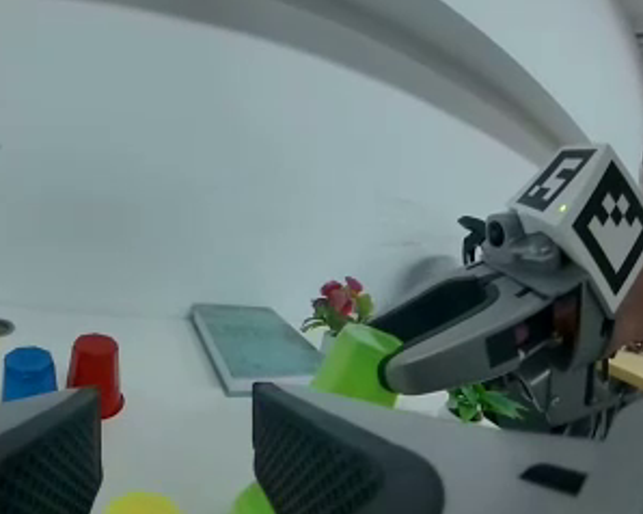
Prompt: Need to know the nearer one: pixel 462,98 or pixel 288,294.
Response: pixel 288,294

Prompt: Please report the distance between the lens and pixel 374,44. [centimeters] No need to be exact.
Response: about 72 cm

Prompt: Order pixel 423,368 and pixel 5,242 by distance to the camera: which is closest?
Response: pixel 423,368

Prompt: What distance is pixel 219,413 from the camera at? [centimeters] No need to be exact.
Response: about 36 cm

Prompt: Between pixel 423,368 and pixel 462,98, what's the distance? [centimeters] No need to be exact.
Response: about 98 cm

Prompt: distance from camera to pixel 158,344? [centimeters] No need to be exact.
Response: about 47 cm

